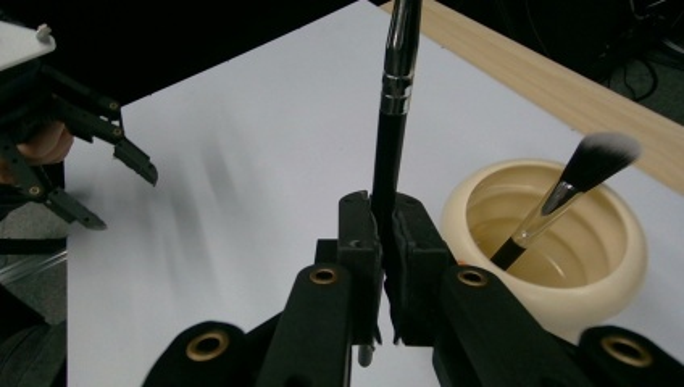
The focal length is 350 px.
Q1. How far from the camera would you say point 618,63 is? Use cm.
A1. 131.8 centimeters

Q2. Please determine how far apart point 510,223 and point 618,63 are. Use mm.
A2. 1499 millimeters

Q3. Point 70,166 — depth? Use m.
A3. 0.453 meters

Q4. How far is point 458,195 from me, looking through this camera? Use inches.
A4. 8.1 inches

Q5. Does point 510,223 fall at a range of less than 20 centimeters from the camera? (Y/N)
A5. N

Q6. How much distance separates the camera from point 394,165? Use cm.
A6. 9.1 centimeters

